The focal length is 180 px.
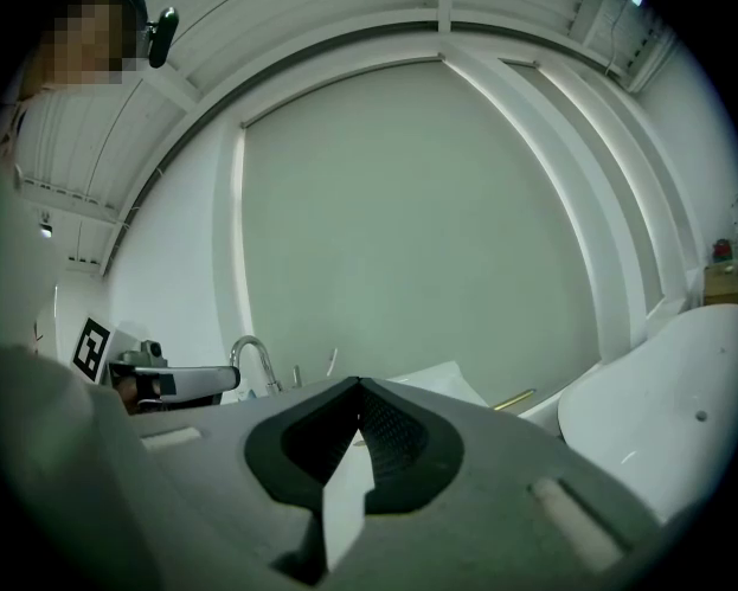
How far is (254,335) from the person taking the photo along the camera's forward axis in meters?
0.721

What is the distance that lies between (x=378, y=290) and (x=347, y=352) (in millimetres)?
254

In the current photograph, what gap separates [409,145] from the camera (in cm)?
64.2

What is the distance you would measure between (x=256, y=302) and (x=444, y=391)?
31.68 inches

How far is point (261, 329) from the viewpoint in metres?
0.716

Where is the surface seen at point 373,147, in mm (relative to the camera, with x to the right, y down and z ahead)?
(25, -666, 671)

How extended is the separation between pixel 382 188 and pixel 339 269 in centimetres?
36.8

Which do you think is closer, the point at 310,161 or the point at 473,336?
the point at 473,336

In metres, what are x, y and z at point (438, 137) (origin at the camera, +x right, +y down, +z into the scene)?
(0.317, -0.703, 0.619)

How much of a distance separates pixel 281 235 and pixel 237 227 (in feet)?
1.009

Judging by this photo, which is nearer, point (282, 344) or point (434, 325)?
point (434, 325)

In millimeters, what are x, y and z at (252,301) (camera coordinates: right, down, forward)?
(-532, 28, 736)

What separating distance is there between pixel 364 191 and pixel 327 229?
0.217 metres

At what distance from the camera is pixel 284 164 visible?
2.468 ft

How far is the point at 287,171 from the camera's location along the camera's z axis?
0.745 meters

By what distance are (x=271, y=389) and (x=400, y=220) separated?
71.1 centimetres

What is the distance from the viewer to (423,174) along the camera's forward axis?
627mm

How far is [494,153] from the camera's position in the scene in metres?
0.572

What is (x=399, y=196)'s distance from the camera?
0.641m

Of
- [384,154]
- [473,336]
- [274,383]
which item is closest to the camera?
[274,383]

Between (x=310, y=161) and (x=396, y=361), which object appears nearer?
(x=396, y=361)

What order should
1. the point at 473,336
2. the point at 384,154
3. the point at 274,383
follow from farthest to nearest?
the point at 384,154 > the point at 473,336 > the point at 274,383

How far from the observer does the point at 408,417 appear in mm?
67
